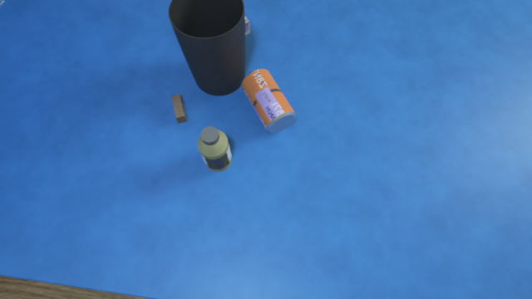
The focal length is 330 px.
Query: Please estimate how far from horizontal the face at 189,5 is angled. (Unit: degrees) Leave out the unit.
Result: 88
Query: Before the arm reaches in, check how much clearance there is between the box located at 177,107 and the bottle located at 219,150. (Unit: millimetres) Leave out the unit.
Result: 83
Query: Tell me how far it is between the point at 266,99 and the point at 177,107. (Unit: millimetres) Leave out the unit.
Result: 187
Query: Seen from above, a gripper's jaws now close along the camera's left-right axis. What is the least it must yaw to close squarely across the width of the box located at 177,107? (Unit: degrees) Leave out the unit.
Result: 17
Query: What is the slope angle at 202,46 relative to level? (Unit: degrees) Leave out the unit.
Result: 89
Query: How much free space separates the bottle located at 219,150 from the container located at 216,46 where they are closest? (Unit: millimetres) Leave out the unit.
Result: 116
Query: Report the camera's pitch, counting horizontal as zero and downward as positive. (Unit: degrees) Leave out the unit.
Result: 67
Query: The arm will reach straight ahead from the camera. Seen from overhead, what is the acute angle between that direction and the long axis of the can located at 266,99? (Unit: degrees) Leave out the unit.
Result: 28
